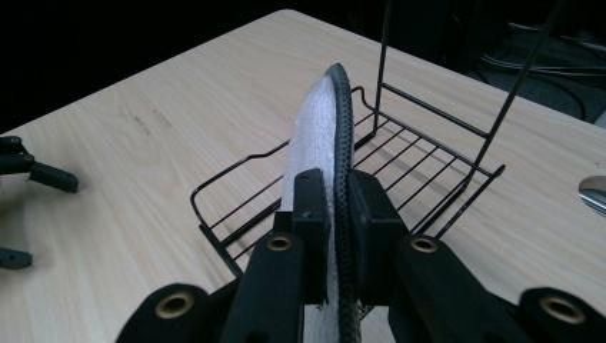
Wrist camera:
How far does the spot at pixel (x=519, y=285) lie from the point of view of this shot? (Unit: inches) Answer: Roughly 8.5 in from the viewpoint.
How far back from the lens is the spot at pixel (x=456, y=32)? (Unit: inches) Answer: The spot at pixel (x=456, y=32) sits about 46.6 in away.
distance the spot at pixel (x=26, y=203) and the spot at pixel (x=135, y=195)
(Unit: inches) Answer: My estimate is 4.8 in.
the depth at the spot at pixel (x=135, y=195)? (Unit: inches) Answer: About 12.4 in.
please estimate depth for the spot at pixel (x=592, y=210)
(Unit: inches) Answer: Depth: 9.8 in.
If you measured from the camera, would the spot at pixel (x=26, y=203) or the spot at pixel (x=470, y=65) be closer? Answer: That would be the spot at pixel (x=26, y=203).
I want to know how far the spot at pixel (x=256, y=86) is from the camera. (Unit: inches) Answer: Roughly 16.5 in from the viewpoint.
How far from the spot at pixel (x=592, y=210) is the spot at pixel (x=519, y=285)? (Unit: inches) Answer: Just about 3.9 in.
